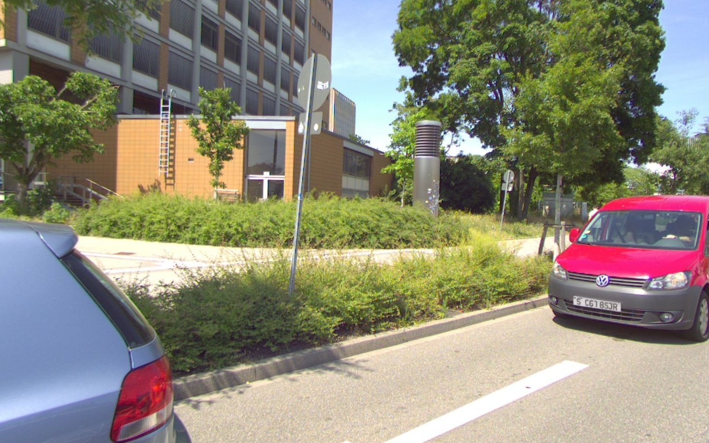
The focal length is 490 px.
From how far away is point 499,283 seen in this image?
26.0 ft

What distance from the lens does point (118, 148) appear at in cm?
2370

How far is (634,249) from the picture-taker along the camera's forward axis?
661cm

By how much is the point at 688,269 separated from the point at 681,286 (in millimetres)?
219

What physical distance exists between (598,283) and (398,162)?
16380mm

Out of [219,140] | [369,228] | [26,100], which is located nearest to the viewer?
[369,228]

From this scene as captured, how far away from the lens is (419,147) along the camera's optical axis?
1774 centimetres

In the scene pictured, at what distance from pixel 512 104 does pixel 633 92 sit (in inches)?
892

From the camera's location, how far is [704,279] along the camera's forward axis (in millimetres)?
6074

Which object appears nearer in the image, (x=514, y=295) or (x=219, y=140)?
(x=514, y=295)

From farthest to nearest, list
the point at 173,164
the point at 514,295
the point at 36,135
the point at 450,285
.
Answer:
the point at 173,164 > the point at 36,135 > the point at 514,295 > the point at 450,285

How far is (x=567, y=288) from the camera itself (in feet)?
21.7

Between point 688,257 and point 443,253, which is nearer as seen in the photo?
point 688,257

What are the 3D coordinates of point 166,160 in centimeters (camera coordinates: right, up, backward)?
(-916, 285, -2310)

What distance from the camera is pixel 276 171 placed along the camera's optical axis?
87.7 ft

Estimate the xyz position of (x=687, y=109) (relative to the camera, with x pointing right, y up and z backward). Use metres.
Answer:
(12.71, 4.14, -19.51)

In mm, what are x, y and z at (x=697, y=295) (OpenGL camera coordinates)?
(3933, -818, -5918)

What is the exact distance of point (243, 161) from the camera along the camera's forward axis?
891 inches

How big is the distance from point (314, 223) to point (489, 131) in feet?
74.9

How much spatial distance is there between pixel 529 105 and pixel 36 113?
17.9 metres

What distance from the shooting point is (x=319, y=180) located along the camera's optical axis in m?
25.0

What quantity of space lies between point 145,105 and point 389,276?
30.4 meters

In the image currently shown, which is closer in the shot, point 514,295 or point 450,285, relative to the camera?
point 450,285
